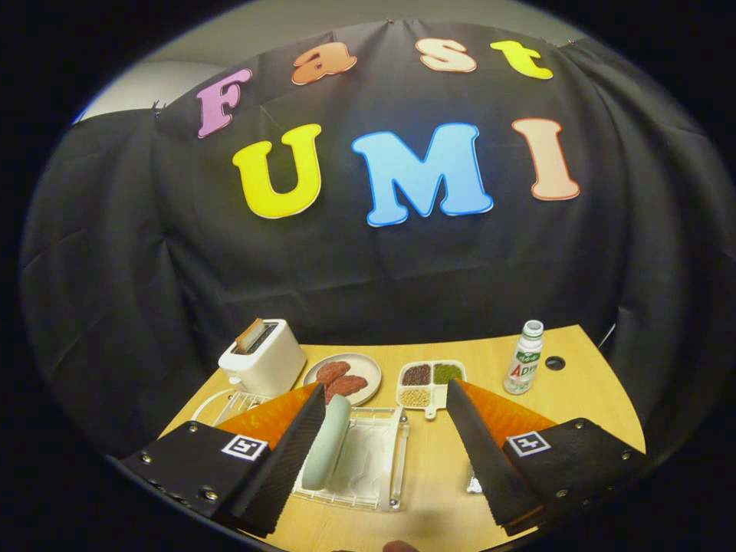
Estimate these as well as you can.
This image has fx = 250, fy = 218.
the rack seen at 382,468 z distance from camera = 30.2cm
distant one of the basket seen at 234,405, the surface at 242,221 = The surface at 242,221
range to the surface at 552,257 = 59.9cm
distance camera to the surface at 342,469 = 31.1cm
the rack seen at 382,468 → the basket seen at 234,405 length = 38.8cm
